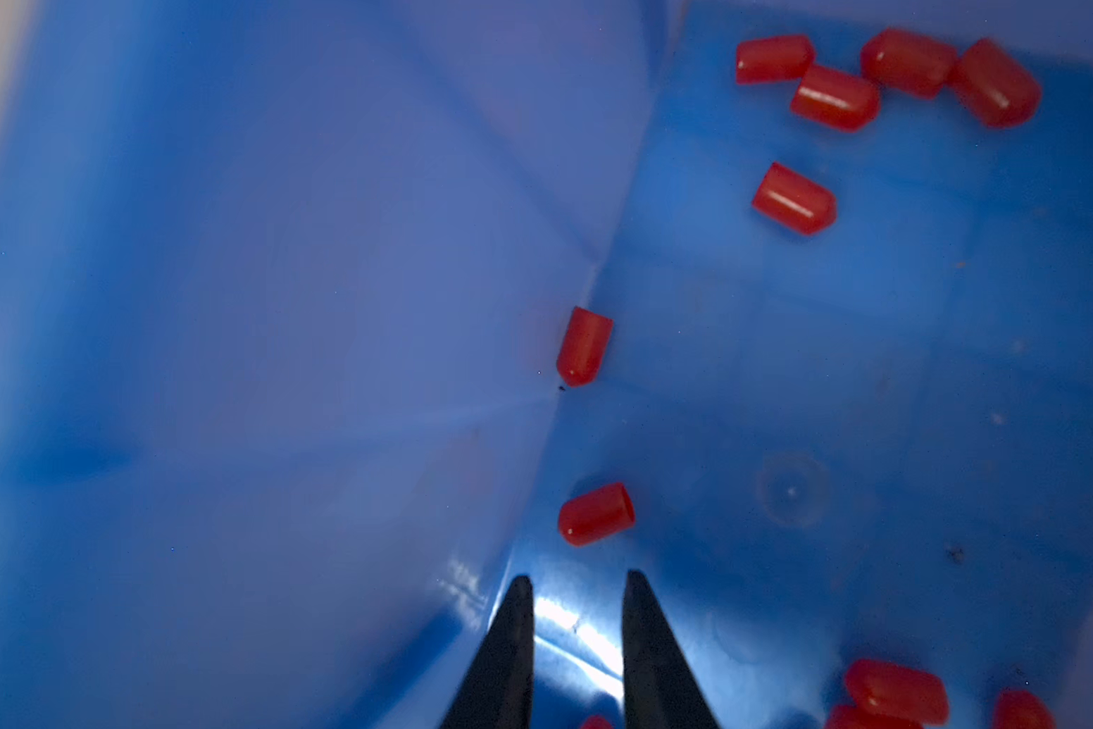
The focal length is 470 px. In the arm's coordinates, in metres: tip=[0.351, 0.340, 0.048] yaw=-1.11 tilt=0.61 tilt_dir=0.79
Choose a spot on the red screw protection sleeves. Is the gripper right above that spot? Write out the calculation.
Red screw protection sleeves: pixel (598, 514)
Spot straight below the gripper: (611, 548)
Gap right in the picture ≈ -0.002 m
Gap up in the picture ≈ 0.010 m
Picture right, in the arm's axes = (cos(yaw), sin(yaw)) = (cos(-1.11), sin(-1.11)) = (0.445, -0.896)
Picture up, in the arm's axes = (-sin(yaw), cos(yaw)) = (0.896, 0.445)
Move = gap right * picture right + gap up * picture up = -0.002 * (0.445, -0.896) + 0.010 * (0.896, 0.445) = (0.008, 0.006) m
New position = tip + move = (0.351, 0.340) + (0.008, 0.006) = (0.359, 0.346) m
Distance to move = sqrt(0.008^2 + 0.006^2) = 0.010 m
Lined up (within 0.02 m)? 0.010 < 0.02, so yes
